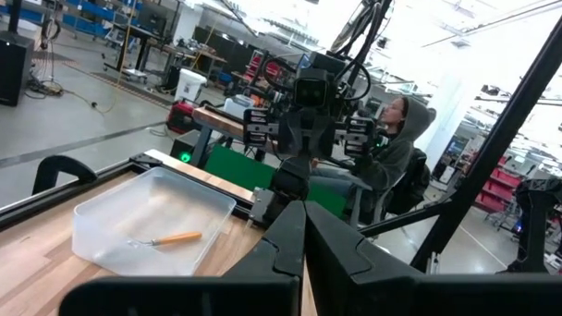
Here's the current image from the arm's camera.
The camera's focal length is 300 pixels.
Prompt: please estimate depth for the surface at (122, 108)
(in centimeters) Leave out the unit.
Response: 392.8

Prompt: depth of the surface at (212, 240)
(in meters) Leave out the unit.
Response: 0.554

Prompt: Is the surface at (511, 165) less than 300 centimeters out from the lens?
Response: Nope.

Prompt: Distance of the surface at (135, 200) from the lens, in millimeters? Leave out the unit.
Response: 580

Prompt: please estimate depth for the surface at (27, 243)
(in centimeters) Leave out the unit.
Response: 40.0

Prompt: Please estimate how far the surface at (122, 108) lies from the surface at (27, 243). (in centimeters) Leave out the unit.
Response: 401.4

